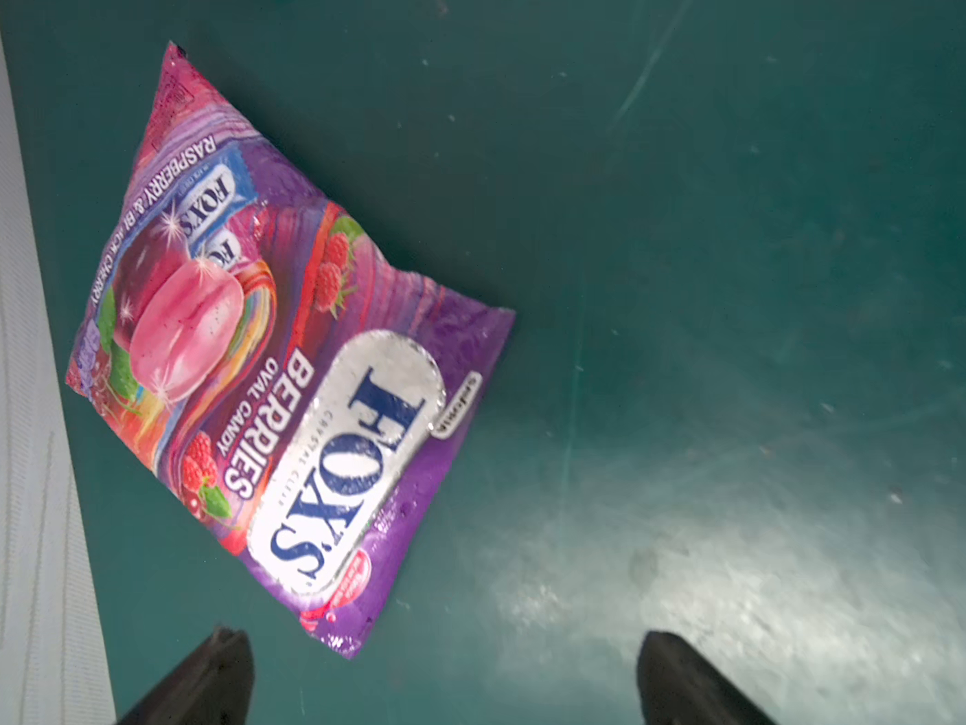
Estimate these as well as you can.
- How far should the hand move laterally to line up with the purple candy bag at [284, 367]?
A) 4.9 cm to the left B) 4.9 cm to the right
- A
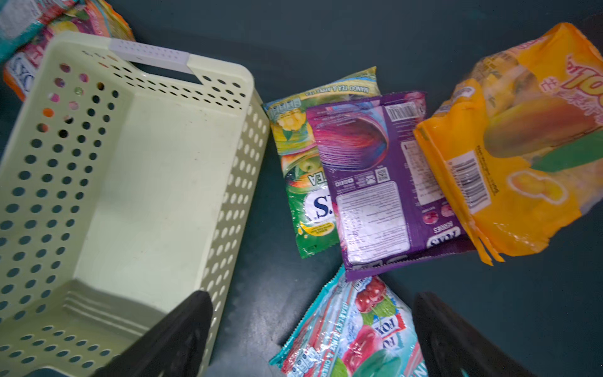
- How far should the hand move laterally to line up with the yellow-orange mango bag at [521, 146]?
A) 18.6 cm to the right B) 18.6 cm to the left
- A
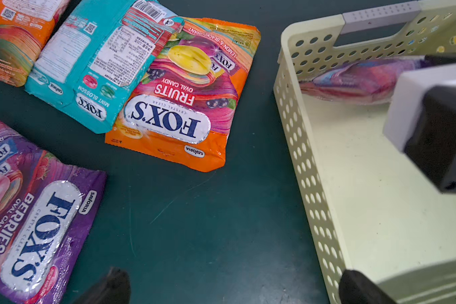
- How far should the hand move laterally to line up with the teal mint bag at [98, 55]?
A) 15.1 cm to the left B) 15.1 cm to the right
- A
